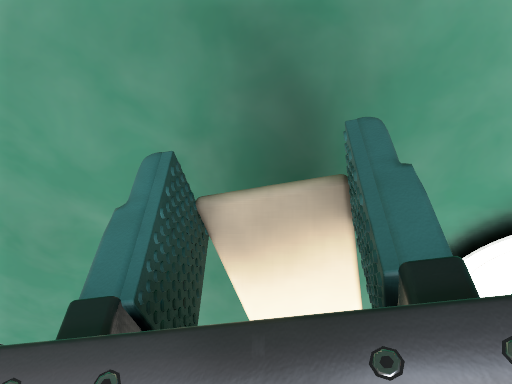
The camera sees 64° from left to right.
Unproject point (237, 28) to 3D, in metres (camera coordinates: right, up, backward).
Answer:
(-0.008, 0.067, -0.169)

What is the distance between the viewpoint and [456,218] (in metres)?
0.243

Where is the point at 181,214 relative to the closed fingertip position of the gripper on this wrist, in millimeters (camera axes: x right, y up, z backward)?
(-26, -10, 12)

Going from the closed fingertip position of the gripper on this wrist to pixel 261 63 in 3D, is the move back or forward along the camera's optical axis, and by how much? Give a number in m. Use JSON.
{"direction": "forward", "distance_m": 0.047}

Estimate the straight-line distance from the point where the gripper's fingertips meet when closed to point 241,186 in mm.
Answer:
98

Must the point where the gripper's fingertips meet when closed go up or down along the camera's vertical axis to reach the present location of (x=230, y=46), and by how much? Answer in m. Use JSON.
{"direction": "up", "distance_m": 0.058}

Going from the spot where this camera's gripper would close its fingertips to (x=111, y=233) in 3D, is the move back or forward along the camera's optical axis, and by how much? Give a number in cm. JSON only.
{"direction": "back", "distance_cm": 3.1}

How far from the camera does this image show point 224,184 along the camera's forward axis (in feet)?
0.746

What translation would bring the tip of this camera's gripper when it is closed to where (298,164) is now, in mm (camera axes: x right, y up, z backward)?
(18, 11, -86)

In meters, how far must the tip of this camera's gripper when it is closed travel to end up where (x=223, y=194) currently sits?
0.015

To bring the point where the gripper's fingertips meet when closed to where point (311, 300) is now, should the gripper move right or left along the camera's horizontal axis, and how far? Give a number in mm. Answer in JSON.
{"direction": "right", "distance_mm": 19}

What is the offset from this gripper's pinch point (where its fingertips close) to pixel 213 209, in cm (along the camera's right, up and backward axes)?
(-1.8, -0.9, -0.2)

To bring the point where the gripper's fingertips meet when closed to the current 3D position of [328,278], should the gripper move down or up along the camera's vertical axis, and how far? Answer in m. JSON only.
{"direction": "down", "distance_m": 0.036}

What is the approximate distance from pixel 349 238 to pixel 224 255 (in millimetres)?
45

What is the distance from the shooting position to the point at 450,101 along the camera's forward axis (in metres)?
0.190

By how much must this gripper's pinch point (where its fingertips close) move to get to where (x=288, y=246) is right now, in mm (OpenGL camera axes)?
(7, -22, -14)

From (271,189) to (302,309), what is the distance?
0.227 feet

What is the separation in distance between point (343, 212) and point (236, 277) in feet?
0.169

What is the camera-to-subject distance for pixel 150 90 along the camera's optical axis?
0.618 feet

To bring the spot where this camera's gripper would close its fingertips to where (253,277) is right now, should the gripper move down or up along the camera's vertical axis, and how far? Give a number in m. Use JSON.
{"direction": "down", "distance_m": 0.036}
